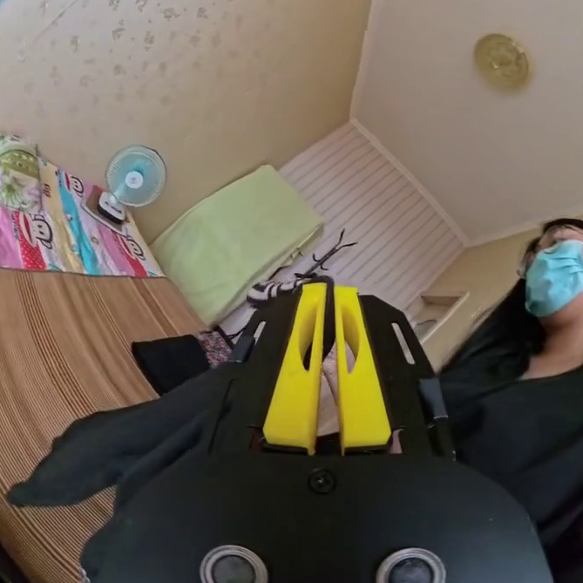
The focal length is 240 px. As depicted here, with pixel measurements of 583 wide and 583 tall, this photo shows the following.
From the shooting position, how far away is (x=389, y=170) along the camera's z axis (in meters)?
3.160

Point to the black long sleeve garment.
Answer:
[117, 444]

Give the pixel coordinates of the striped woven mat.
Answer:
(9, 352)

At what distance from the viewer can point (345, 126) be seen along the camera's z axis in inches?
124.54

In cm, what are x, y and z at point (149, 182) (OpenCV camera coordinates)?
(-102.4, -74.3, 149.4)

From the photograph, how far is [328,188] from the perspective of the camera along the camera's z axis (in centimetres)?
315.8

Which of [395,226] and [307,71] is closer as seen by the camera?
[307,71]

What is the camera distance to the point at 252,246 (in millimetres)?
2827

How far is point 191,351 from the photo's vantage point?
1.313 m

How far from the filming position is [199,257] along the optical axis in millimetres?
2775

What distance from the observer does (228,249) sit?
110.21 inches

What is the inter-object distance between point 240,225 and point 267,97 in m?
1.437

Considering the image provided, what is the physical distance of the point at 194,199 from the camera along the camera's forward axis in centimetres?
266.7

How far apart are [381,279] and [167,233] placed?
2.795m

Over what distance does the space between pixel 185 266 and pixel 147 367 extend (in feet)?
6.532

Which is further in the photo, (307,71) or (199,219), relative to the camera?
(199,219)

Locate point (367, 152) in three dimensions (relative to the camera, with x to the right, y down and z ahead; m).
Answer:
(1.056, -2.064, 3.159)

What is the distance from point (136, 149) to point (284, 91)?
1.597 meters
